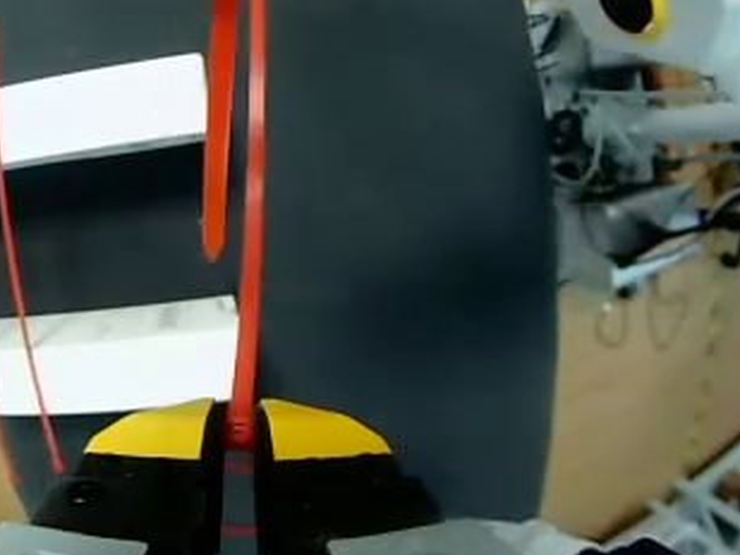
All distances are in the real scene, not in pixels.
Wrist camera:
Operator: Measure the straight-line distance from the spot at pixel (87, 305) to the spot at pixel (15, 101). No need to be exact.
Robot: 223 mm.
Operator: Give the depth of the spot at pixel (15, 101) relative to the camera. No need to be exact.
Robot: 298 mm.
Operator: Where along the depth axis is the spot at pixel (293, 307), counting from the camera? No need to be exact.
Robot: 517 mm.
Operator: Tell which is farther away: the spot at pixel (185, 84) or the spot at pixel (87, 305).
Robot: The spot at pixel (87, 305).
Operator: Does the spot at pixel (386, 379) lie beyond 800 mm of the camera?
Robot: No.
Operator: distance the spot at pixel (331, 221) and the spot at pixel (386, 379)
No need to be exact.
Robot: 191 mm.
Operator: Determine the distance from the spot at pixel (113, 214) to the spot at pixel (293, 307). No need to be exact.
Robot: 204 mm.
Operator: Which of the spot at pixel (113, 214) or the spot at pixel (331, 221) is the shorter distance from the camera?
Robot: The spot at pixel (113, 214).
